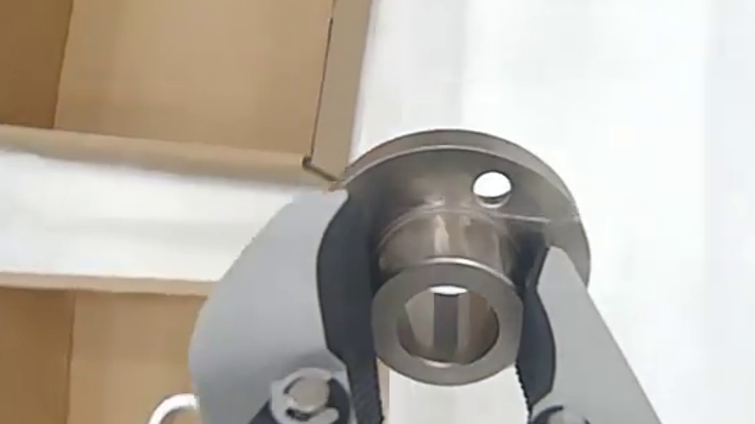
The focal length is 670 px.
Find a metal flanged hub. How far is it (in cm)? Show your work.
Pixel: (459, 205)
Edges: (446, 130), (497, 371)
Span in pixels = √((497 − 446)² + (371 − 130)²) = 246 px
Real span ≈ 4.7 cm
Distance = focal length × real span / span in pixels = 670 × 4.7 / 246 = 12.8 cm
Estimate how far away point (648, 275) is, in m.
0.365
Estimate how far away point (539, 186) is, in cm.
12.3
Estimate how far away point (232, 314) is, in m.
0.099
